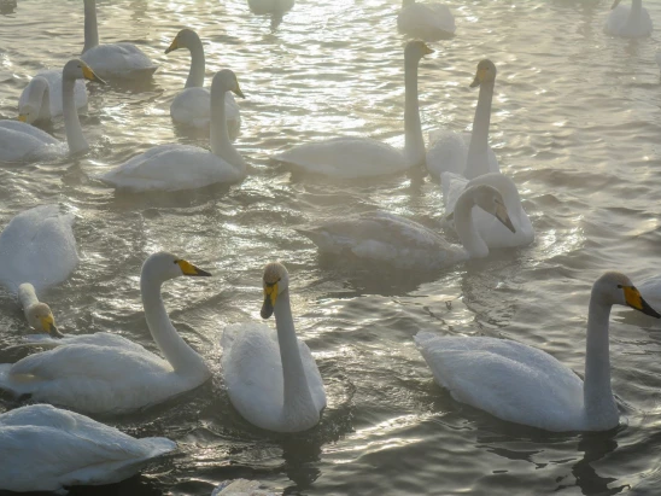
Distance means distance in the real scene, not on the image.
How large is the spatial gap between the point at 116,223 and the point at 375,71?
671 centimetres

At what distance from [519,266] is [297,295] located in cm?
214

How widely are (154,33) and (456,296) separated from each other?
10855 mm

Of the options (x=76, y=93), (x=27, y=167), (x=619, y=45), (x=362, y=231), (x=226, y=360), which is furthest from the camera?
(x=619, y=45)

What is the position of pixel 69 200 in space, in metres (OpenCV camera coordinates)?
(-2.71, -0.49, 11.08)

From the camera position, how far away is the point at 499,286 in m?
9.37

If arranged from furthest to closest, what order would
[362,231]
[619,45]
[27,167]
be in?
[619,45] > [27,167] > [362,231]

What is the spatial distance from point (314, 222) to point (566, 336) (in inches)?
105

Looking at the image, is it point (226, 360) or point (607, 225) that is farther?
point (607, 225)

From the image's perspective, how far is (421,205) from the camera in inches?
443

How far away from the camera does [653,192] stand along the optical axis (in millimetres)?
11480

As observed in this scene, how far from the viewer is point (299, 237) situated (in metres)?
10.3

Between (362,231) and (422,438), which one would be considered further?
(362,231)

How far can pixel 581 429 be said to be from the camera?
6.95 meters

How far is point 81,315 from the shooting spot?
8444 mm

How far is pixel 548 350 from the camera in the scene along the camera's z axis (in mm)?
8182

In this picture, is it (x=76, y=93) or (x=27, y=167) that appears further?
(x=76, y=93)

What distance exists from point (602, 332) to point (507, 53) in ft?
35.5

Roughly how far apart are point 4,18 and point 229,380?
1369 centimetres

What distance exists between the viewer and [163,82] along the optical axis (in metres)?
15.7

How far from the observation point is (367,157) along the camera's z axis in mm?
11702

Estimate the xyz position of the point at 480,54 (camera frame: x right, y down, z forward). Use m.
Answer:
(2.42, -3.11, 17.15)

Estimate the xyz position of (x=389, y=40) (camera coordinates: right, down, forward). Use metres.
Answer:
(0.99, -3.51, 18.03)
